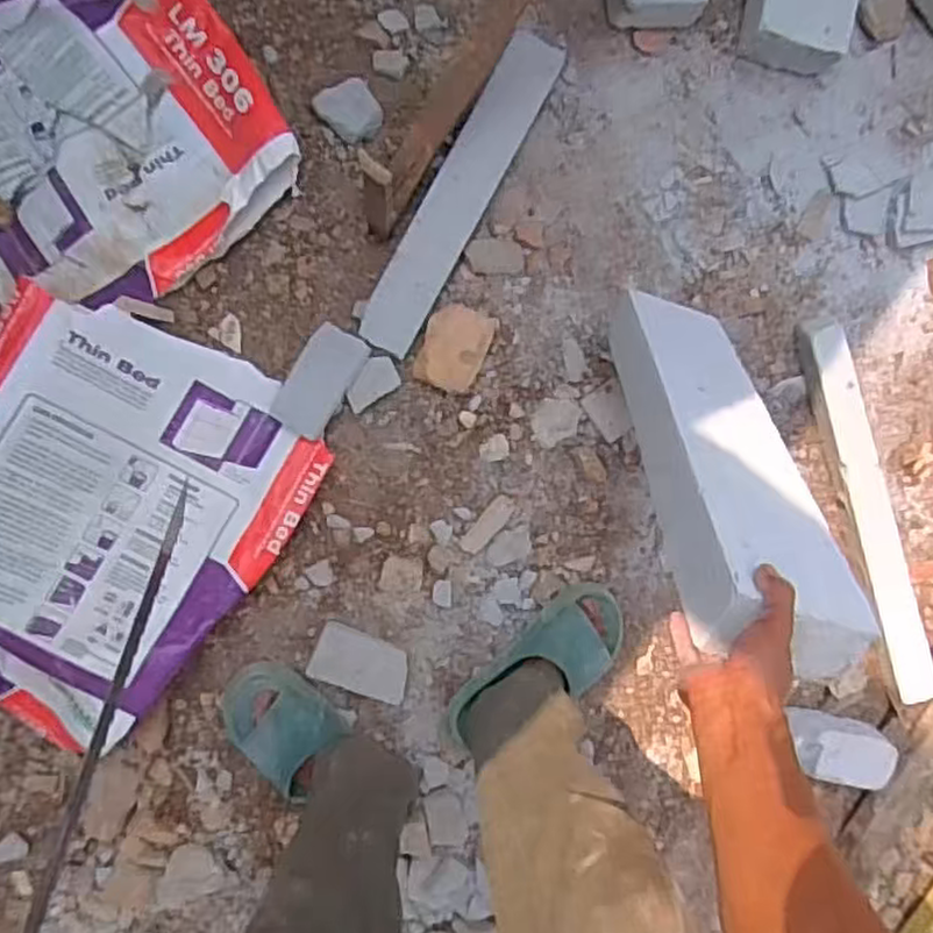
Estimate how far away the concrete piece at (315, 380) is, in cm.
104.2
